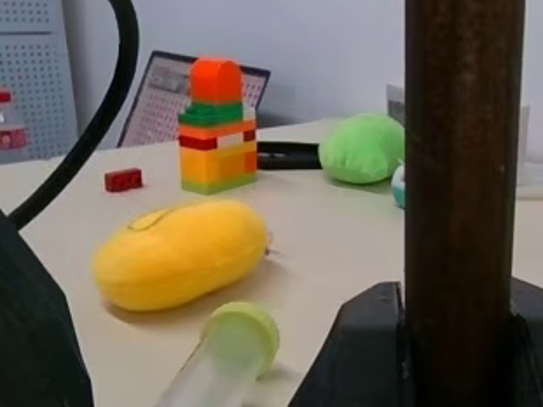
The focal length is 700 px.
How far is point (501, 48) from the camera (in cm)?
7.2
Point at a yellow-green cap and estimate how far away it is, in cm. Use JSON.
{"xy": [254, 325], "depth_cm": 31.8}
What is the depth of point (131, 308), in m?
0.390
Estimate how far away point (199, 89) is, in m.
0.656
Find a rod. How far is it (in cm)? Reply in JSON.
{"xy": [468, 82], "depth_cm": 7.1}
